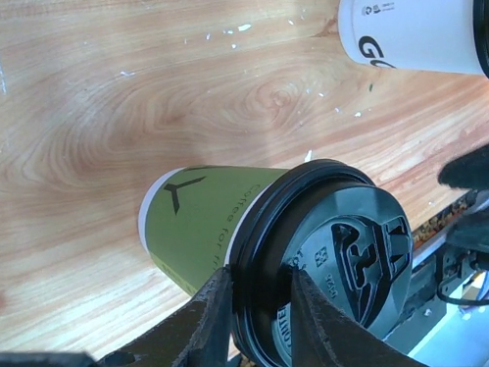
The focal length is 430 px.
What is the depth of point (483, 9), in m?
0.212
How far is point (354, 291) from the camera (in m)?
0.171
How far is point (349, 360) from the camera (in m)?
0.073
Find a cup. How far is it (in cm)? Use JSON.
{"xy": [486, 30], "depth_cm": 21.7}
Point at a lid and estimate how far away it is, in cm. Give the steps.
Position in the image: (338, 235)
Opposite edges: (241, 350), (397, 202)
Apparent span = √((397 − 241)² + (350 − 202)²) = 215 px
Real span ≈ 8.3 cm
Depth = focal length × real span / apparent span = 430 × 8.3 / 215 = 16.6 cm
